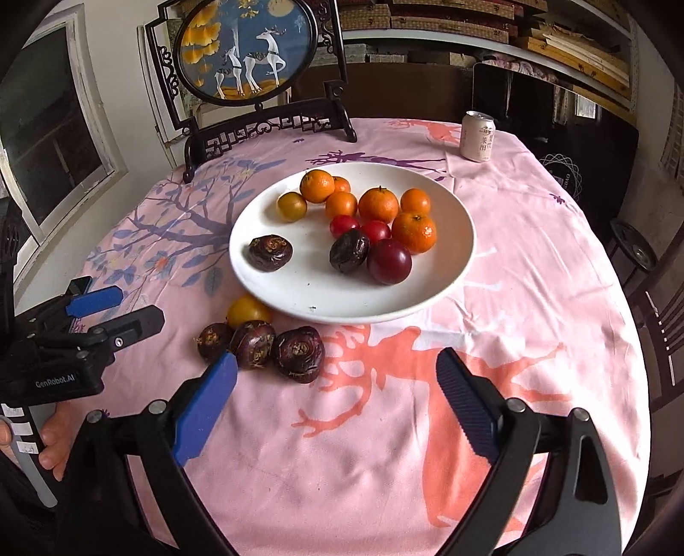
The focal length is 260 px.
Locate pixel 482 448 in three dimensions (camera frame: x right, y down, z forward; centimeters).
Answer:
(4.7, 5.5, 6.3)

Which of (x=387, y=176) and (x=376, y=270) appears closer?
(x=376, y=270)

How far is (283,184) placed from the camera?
0.329 meters

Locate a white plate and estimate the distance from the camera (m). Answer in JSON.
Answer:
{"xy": [321, 282], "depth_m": 0.246}

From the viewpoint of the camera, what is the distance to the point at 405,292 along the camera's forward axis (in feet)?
0.742

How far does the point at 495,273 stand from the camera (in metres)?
0.235

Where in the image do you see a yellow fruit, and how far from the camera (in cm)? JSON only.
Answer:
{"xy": [248, 309], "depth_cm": 20.4}

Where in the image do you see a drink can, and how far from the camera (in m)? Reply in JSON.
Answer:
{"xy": [478, 136], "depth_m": 0.370}

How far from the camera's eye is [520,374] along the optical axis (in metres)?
0.160

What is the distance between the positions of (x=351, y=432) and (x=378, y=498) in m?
0.054

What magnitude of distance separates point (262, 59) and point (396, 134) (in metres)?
0.342

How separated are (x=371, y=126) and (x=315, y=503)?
2.249ft

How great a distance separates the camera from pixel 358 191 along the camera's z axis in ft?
1.107

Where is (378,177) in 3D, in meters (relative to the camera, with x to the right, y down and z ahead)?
(0.054, -0.139, 0.338)

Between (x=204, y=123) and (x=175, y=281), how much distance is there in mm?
1418

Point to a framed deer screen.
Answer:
[246, 51]

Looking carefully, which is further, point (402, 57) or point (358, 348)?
point (402, 57)

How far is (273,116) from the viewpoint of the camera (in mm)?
492

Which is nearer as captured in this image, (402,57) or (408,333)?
(408,333)

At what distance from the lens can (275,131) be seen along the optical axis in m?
0.582

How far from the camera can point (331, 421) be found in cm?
16.8
